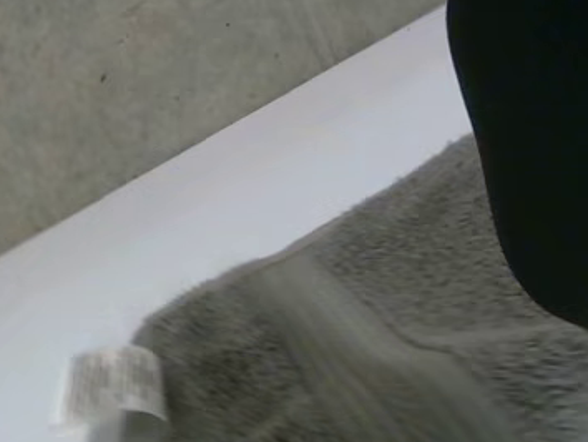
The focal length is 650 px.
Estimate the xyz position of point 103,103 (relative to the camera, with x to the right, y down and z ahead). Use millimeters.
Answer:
(-181, -111, 597)

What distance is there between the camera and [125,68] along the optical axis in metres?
0.595

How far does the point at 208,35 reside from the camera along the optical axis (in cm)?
61.3

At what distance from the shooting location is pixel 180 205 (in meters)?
0.519

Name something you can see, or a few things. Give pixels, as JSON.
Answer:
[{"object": "flat woven band", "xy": [406, 386]}, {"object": "small white label", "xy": [113, 383]}]

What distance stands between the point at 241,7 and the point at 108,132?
17.6cm

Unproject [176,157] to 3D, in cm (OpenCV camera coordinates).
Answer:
(-11.5, -6.3, 62.7)

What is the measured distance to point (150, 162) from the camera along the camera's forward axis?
2.055 ft

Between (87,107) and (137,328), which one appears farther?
(87,107)

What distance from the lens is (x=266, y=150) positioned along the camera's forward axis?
542 mm

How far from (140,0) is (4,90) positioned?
0.151 meters

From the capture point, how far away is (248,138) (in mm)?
583

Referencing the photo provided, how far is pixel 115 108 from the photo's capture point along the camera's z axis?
602mm

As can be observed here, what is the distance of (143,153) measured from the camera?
0.623m

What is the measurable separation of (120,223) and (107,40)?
178 mm

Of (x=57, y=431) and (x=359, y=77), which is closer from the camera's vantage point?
(x=57, y=431)

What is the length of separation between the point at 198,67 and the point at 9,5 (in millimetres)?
183
